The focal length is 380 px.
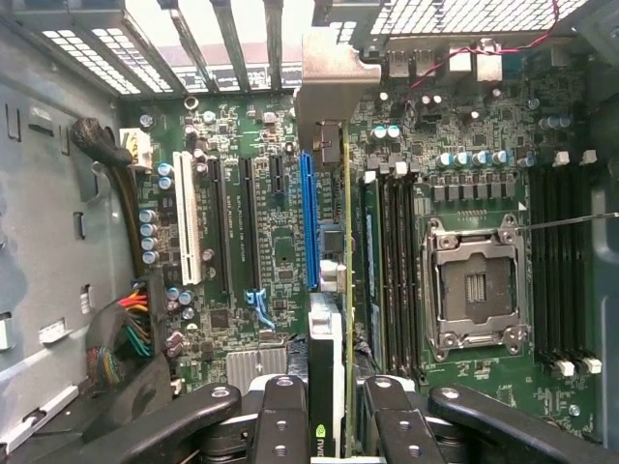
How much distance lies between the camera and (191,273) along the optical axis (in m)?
0.248

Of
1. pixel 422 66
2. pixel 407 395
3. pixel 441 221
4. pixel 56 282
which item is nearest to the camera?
pixel 407 395

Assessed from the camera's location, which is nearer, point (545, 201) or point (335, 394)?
point (335, 394)

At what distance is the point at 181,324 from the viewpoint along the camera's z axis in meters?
0.261

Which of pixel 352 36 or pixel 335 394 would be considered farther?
pixel 352 36

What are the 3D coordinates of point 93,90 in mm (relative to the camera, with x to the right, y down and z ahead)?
(-125, -85, 218)

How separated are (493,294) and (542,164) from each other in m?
0.097

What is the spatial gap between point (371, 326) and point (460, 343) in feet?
0.219

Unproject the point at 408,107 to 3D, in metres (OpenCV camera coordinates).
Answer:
(0.065, -0.084, 0.249)

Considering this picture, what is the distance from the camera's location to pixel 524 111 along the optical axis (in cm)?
27.1

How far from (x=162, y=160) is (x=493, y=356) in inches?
10.75

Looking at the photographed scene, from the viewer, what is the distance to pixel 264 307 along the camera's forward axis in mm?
254

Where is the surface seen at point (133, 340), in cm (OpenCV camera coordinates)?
(-10.4, 6.2, 22.5)

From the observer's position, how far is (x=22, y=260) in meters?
0.153

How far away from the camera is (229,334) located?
10.39 inches

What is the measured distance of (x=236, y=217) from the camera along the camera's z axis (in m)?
0.261

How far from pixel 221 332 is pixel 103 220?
105mm

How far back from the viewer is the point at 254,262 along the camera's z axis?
260 mm

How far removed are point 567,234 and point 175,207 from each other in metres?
0.279

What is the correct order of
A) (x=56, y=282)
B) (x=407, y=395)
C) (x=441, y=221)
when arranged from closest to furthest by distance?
(x=407, y=395)
(x=56, y=282)
(x=441, y=221)

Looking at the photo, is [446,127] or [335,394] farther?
[446,127]

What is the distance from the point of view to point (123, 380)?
0.195 metres

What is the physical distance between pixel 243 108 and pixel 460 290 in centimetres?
19.8
